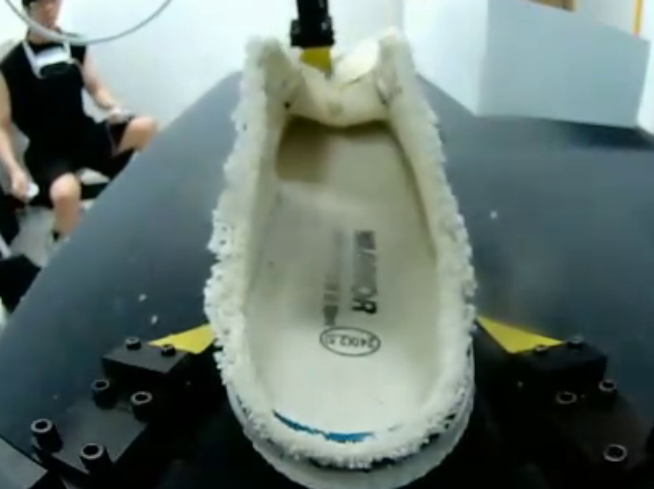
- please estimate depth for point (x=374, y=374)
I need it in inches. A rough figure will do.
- 4 in.
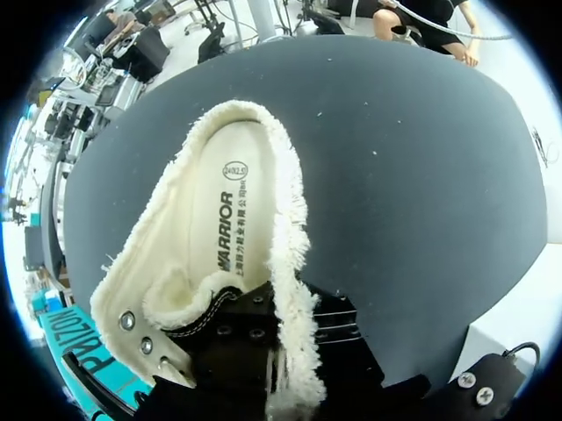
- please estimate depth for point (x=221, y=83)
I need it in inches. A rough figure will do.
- 6 in.
